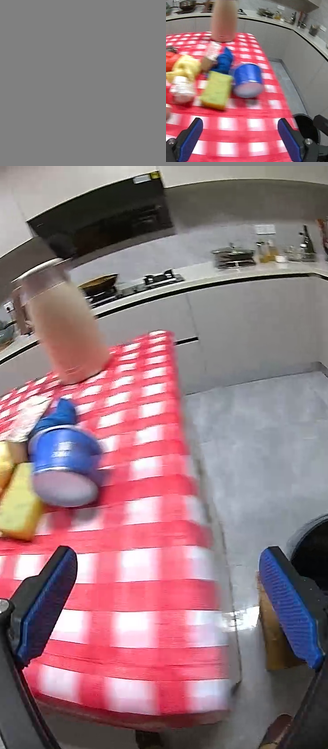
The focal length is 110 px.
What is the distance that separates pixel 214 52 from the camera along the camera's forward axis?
32.6 cm

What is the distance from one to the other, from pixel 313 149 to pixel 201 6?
2.388 m

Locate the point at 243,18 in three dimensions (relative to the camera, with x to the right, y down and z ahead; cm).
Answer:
(-4.3, -99.3, 150.0)

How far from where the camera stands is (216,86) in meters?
0.257

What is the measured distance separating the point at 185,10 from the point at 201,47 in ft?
5.500

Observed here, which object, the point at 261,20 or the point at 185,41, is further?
the point at 261,20

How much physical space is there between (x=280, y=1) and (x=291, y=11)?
34.9 cm

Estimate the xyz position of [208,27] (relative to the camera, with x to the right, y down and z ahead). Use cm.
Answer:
(-58.5, -84.8, 147.0)

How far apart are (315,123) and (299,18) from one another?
2560mm

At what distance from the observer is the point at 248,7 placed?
1807 mm

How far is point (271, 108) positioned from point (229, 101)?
107 millimetres

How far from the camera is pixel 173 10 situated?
1457mm

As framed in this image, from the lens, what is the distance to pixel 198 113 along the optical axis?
0.218 metres

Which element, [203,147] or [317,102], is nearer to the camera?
[203,147]

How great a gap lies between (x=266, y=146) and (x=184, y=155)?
18.0 centimetres

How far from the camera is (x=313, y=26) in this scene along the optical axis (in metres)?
1.648

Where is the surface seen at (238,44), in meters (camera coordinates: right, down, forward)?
(-0.037, -0.174, 0.495)

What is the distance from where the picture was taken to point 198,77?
29.6 centimetres

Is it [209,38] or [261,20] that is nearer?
[209,38]

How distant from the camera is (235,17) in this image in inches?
17.02

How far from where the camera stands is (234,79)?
0.816 feet

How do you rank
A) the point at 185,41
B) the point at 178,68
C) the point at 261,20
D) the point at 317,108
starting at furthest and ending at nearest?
the point at 261,20 > the point at 317,108 > the point at 185,41 > the point at 178,68

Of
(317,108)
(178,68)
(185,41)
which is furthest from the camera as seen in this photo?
(317,108)
